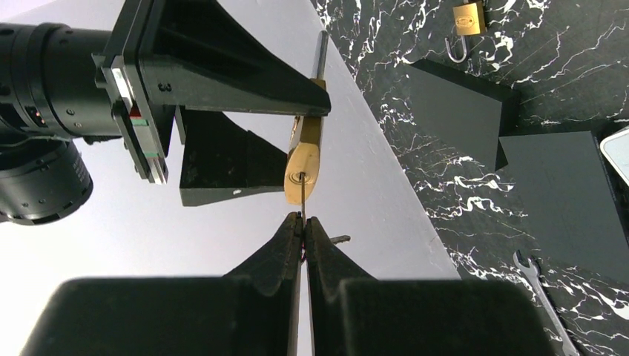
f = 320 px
(1) Depth of the surface at [193, 76] from the viewer, in millimeters?
Solution: 127 millimeters
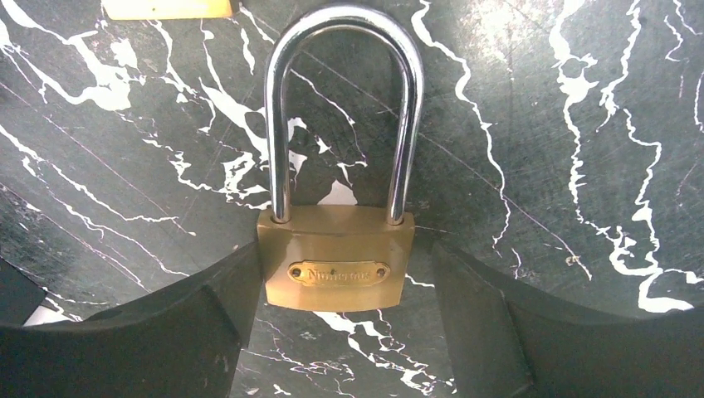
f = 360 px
(2) Depth of the surface at [611, 50] from the viewer, in millimeters?
Solution: 106 millimeters
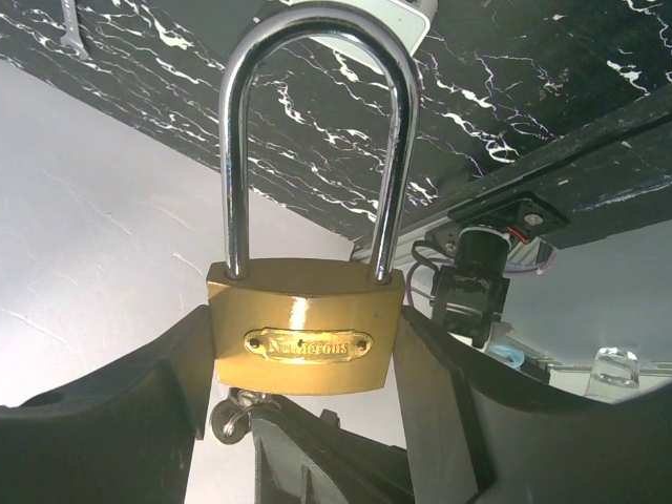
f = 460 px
(3) Depth of the surface at [96, 474] from the viewer, in millimeters?
Solution: 59 millimeters
